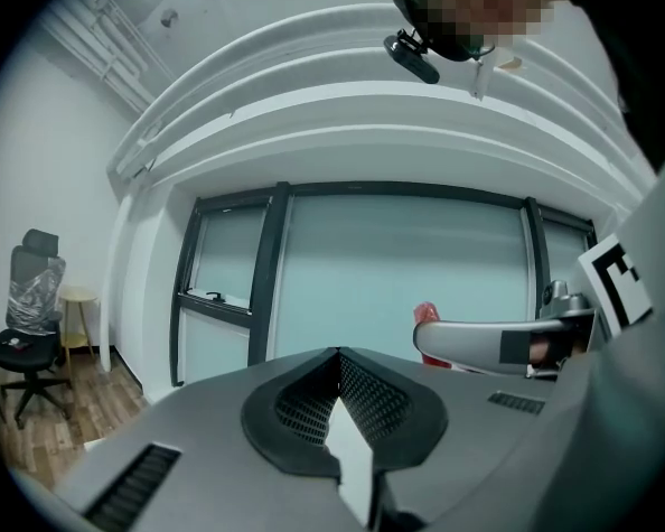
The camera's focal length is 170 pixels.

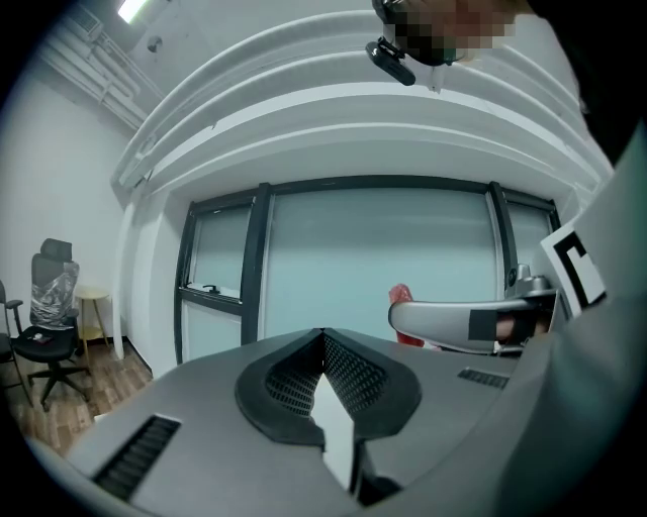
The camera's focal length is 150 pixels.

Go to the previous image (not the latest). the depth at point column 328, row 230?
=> Roughly 100.7 cm
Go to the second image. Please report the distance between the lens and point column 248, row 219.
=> Roughly 113.2 cm
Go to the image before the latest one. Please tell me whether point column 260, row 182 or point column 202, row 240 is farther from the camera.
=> Point column 202, row 240
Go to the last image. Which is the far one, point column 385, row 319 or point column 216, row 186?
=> Point column 216, row 186
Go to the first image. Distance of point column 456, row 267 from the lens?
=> Roughly 79.3 cm
